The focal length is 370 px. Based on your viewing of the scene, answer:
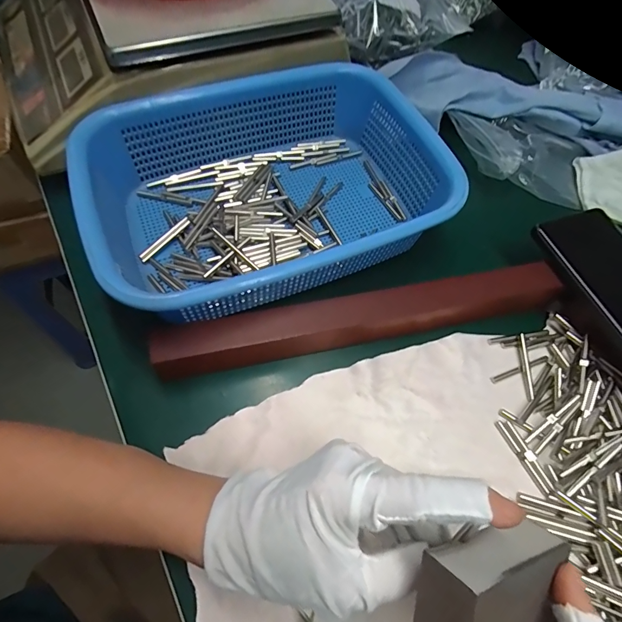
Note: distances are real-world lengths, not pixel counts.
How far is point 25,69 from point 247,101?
0.733 ft

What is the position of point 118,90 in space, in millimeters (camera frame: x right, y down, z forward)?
(-161, -184, 310)

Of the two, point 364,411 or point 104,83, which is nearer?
point 364,411

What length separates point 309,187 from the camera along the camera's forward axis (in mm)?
373

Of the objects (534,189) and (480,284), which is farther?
(534,189)

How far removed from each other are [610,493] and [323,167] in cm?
35.5

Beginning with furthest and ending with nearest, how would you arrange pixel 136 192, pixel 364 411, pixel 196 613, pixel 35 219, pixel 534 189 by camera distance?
pixel 35 219 > pixel 534 189 > pixel 136 192 > pixel 364 411 > pixel 196 613

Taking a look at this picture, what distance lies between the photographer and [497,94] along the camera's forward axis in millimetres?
407

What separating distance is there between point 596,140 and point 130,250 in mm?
503

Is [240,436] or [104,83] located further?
[104,83]

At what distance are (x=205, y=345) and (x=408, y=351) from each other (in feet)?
0.52

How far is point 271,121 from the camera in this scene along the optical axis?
0.37m

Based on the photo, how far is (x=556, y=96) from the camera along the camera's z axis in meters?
0.40

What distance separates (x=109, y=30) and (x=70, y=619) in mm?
483

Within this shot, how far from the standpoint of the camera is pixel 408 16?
40.9 cm

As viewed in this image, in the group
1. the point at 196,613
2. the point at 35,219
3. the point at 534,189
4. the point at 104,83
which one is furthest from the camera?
the point at 35,219

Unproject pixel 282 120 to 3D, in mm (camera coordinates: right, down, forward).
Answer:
(-29, -192, 374)

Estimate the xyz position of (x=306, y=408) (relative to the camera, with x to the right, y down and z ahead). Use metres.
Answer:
(-0.003, 0.072, 0.273)

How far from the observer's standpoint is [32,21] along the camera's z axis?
37.5 centimetres

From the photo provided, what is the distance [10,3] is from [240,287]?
439 millimetres

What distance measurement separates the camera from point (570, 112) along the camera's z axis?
39.6 centimetres

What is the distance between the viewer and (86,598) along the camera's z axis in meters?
0.32

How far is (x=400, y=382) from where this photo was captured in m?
0.29
